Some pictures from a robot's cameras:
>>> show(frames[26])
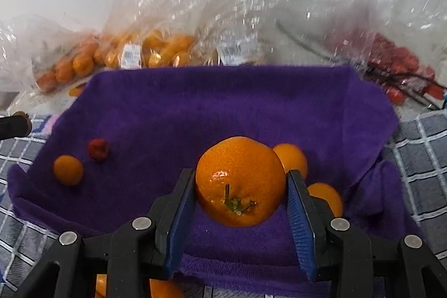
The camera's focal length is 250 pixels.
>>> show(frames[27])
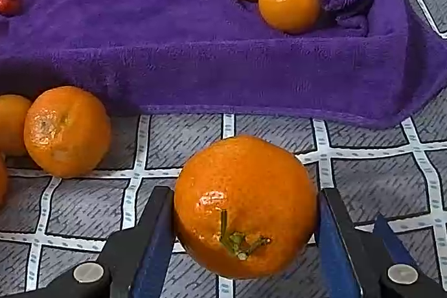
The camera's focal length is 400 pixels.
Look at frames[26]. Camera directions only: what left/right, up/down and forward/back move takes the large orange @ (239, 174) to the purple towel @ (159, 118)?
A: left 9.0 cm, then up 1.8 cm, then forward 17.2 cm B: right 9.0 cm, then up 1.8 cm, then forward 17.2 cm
A

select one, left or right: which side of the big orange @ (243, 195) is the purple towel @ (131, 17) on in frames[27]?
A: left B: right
A

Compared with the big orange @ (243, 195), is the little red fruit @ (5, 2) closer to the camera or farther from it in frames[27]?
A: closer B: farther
B

